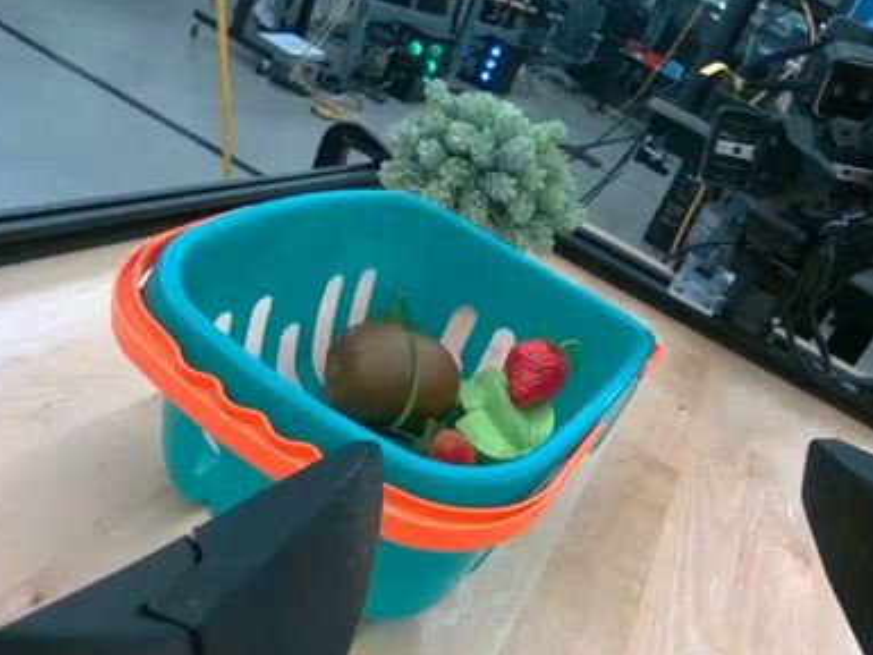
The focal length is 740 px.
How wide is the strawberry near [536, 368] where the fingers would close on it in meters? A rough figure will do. 0.03 m
